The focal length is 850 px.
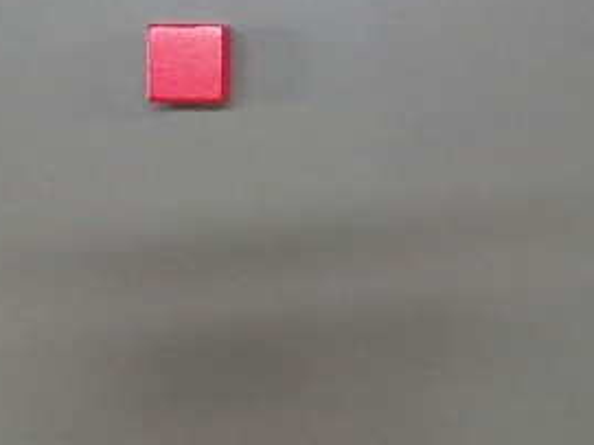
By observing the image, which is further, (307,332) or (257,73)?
(307,332)

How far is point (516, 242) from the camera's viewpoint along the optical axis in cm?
60.4

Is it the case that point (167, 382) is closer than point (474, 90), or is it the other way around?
point (474, 90)

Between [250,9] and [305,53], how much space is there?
0.047 m

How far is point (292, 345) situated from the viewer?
0.617 m

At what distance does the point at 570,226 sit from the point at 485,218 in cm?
6.0

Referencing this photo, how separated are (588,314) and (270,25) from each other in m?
0.303

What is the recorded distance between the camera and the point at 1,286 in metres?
0.602

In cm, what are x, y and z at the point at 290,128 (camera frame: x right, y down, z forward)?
(-0.5, -6.5, 58.2)

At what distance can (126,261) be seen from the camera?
0.600 m

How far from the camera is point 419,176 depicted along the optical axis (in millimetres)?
592

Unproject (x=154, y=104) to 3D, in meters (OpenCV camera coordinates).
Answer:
(-0.098, -0.081, 0.575)

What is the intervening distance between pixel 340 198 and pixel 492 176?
0.105 meters

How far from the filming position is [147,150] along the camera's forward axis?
0.583m

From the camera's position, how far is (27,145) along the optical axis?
0.580 metres

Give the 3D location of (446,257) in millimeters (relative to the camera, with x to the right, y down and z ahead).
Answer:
(104, 24, 605)

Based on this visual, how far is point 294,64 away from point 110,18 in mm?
128

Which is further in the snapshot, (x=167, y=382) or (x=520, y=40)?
(x=167, y=382)

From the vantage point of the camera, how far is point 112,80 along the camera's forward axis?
0.571 metres

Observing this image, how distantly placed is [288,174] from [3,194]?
0.200 metres

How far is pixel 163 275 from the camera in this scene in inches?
23.74
